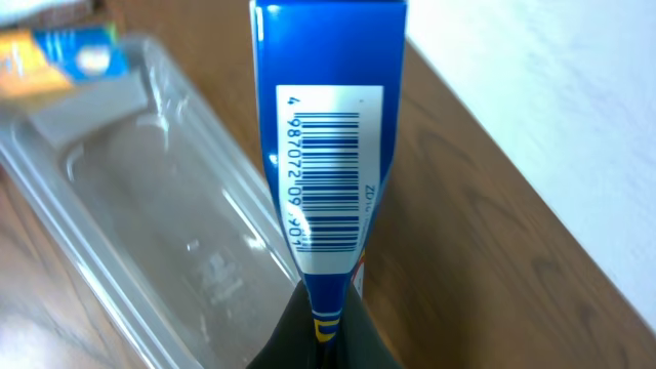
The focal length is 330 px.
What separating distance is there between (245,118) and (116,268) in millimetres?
195

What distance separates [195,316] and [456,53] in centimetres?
45.5

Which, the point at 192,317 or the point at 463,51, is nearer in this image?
the point at 192,317

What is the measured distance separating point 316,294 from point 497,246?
1.449ft

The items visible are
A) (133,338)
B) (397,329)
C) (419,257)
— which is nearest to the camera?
(133,338)

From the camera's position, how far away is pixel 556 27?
1.193 ft

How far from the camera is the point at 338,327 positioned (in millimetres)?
71

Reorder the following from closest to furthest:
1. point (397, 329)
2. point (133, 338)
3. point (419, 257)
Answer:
1. point (133, 338)
2. point (397, 329)
3. point (419, 257)

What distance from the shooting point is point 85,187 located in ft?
0.998

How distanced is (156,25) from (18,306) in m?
0.303

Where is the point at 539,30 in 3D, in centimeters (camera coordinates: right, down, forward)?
(24.5, -17.5, 37.6)

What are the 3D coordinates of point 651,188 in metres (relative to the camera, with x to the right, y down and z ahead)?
(0.381, 0.006, 0.385)

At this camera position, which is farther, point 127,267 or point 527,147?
point 527,147

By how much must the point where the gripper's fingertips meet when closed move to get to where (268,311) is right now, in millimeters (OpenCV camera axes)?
(-56, 90, 230)

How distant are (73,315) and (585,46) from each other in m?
0.561

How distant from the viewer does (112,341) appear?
277 millimetres

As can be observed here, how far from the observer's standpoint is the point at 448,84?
0.495m

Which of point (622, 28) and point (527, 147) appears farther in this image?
point (527, 147)

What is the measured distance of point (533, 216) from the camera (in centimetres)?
47.7

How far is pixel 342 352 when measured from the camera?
0.066 m

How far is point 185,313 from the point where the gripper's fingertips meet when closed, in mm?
256

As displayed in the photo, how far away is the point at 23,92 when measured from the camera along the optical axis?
0.931ft

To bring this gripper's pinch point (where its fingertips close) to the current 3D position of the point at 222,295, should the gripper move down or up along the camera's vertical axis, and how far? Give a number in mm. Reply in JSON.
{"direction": "down", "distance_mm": 72}

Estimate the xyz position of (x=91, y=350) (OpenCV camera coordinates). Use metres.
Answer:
(-0.192, 0.138, 0.271)

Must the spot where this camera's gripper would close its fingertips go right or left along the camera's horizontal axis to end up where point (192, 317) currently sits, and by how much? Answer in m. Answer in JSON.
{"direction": "left", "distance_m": 0.121}

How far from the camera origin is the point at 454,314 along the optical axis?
0.391 meters

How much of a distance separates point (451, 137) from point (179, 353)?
41.3 cm
